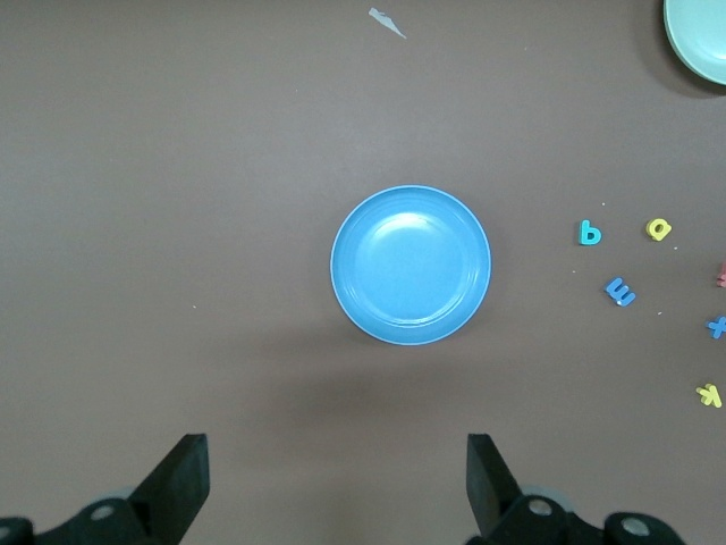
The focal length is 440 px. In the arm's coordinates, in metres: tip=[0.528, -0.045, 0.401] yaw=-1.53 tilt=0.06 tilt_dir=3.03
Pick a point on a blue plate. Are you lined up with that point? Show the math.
Blue plate: pixel (410, 265)
Where the gripper would land: (361, 281)
Gap right in the picture ~ 0.062 m
Gap up in the picture ~ 0.019 m
Picture right, in the arm's axes = (cos(yaw), sin(yaw)) = (cos(-1.53), sin(-1.53)) = (0.041, -0.999)
Picture up, in the arm's axes = (-sin(yaw), cos(yaw)) = (0.999, 0.041)
Move = gap right * picture right + gap up * picture up = 0.062 * (0.041, -0.999) + 0.019 * (0.999, 0.041) = (0.022, -0.061) m
Target = tip + move = (0.528, -0.045) + (0.022, -0.061) = (0.550, -0.106) m
Distance to move = sqrt(0.022**2 + (-0.061)**2) = 0.065 m
Lined up (within 0.02 m)? 0.065 >= 0.02, so no
